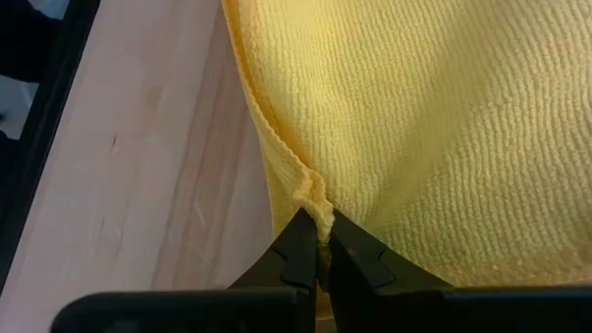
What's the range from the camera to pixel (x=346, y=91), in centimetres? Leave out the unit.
11.4
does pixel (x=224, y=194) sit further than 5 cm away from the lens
Yep.
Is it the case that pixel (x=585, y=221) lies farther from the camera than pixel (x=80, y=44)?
Nope.
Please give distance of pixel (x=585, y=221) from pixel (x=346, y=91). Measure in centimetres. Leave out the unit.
8.2
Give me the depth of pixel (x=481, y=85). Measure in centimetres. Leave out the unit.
10.5
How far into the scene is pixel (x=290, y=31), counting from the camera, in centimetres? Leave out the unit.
11.1
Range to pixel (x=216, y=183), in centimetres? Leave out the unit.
12.4
